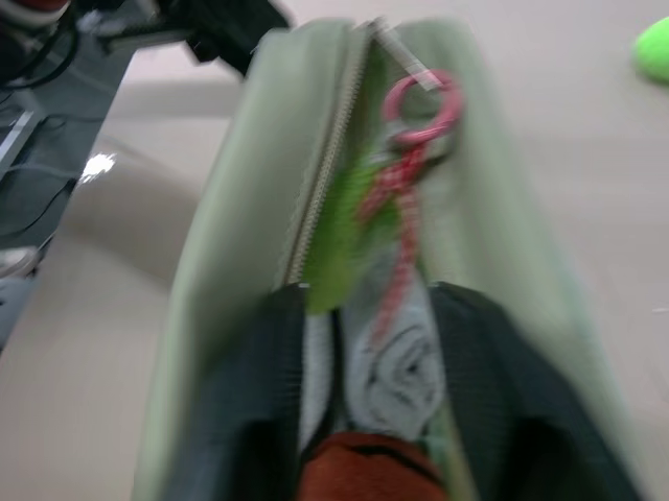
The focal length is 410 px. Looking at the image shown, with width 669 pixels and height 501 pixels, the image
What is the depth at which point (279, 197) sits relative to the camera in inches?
4.07

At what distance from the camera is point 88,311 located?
0.260m

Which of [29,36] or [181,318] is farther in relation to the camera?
[29,36]

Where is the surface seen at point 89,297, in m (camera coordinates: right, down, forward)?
(-0.155, 0.032, 0.266)

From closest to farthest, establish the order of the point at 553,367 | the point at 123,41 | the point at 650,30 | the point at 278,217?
the point at 553,367 < the point at 278,217 < the point at 123,41 < the point at 650,30

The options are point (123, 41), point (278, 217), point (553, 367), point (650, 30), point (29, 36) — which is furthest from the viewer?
point (650, 30)

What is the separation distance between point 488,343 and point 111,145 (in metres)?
0.372

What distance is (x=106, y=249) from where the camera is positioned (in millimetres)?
289

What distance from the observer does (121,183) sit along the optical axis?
1.077 feet

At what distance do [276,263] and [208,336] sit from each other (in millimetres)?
26

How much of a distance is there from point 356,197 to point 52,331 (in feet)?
0.766

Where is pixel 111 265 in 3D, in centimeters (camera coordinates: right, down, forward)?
(-14.8, 1.1, 28.0)

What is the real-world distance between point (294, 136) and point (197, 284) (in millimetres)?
49

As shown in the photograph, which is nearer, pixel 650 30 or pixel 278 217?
pixel 278 217

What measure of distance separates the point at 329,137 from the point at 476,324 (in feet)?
0.214

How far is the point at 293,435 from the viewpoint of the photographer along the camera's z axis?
0.068 meters

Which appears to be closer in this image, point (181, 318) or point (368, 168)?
point (181, 318)

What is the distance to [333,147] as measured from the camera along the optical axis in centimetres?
11.4

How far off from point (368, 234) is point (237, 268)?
43 mm

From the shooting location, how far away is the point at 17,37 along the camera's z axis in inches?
11.31

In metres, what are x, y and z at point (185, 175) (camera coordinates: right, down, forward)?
(-0.115, -0.059, 0.332)

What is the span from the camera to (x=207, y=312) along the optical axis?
83 mm

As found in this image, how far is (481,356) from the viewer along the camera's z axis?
0.240 ft
